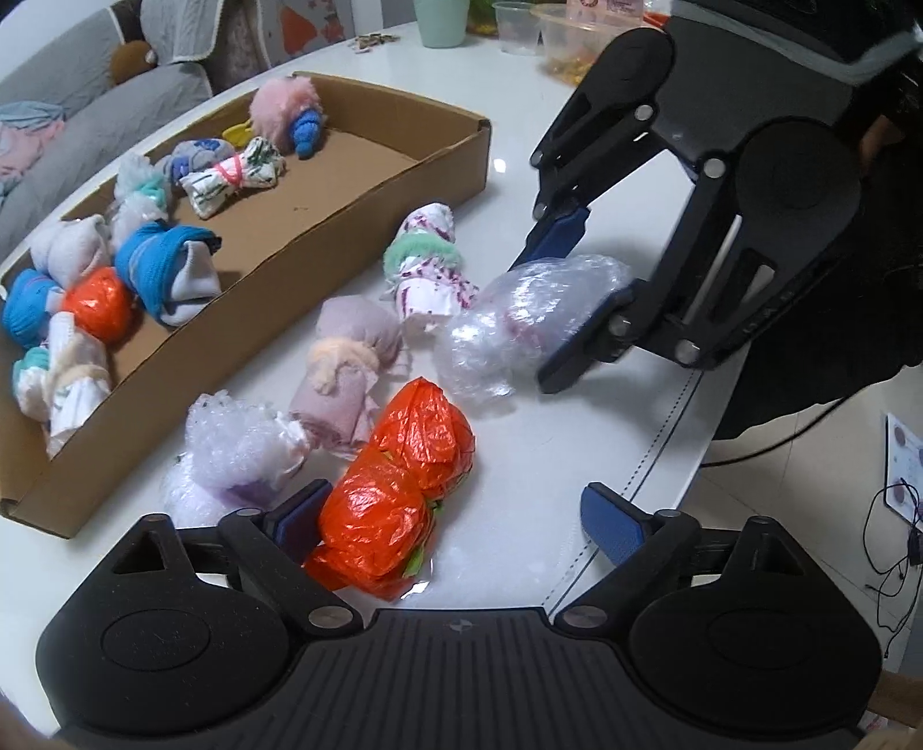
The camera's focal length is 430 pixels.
Give the depth of the cardboard box relative to the camera. Report lengths in cm.
25.5 cm

Judging by the image, how wide do you think the orange bag at (x=376, y=522) is, in cm?
2.8 cm

